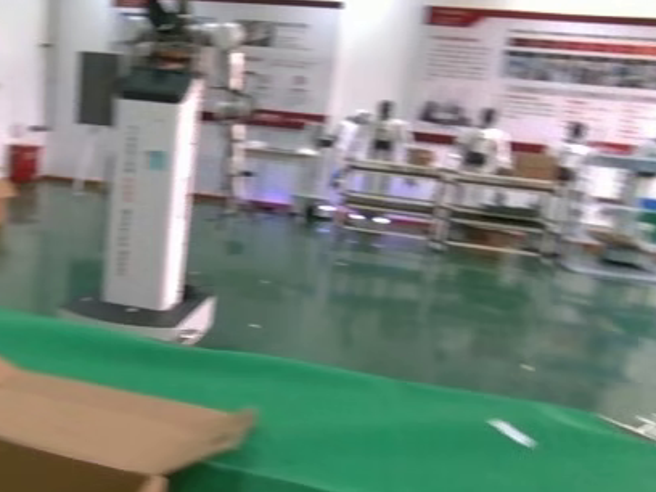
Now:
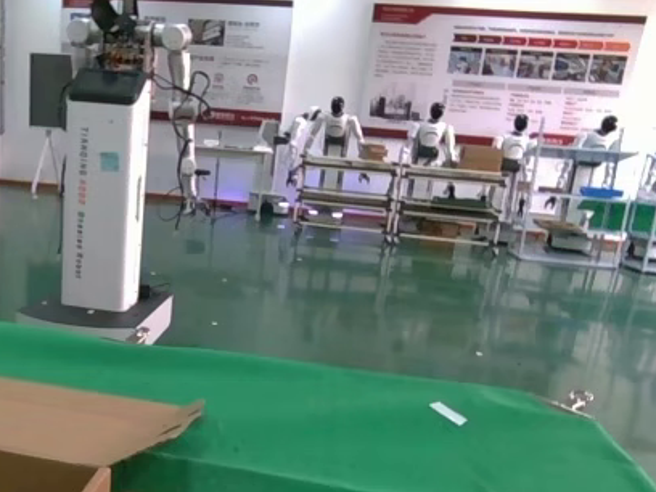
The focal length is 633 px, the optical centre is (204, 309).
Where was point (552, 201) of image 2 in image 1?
[607, 212]
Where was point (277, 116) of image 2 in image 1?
[323, 119]
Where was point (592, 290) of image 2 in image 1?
[647, 305]
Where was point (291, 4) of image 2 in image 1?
[342, 5]
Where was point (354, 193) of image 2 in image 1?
[400, 199]
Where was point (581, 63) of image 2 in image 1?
[642, 69]
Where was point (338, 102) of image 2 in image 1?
[386, 105]
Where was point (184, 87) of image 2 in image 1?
[231, 87]
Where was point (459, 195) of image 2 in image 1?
[508, 203]
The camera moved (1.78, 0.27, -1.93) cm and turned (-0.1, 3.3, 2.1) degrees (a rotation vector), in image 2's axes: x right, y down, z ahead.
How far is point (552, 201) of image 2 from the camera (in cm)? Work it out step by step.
Same point in image 1: (607, 212)
Lens distortion: small
Corrected for the turn = (607, 212) rotated by (0.1, -3.3, -2.1) degrees = (554, 201)
Shift in x = 554 - 552 = 2 px, too small to triangulate
Estimated depth ≈ 568.6 cm
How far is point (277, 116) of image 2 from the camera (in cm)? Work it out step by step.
Same point in image 1: (323, 119)
Lens distortion: small
Corrected for the turn = (323, 119) rotated by (0.1, -3.3, -2.1) degrees = (279, 116)
Shift in x = 279 - 277 = 2 px, too small to triangulate
Estimated depth ≈ 625.6 cm
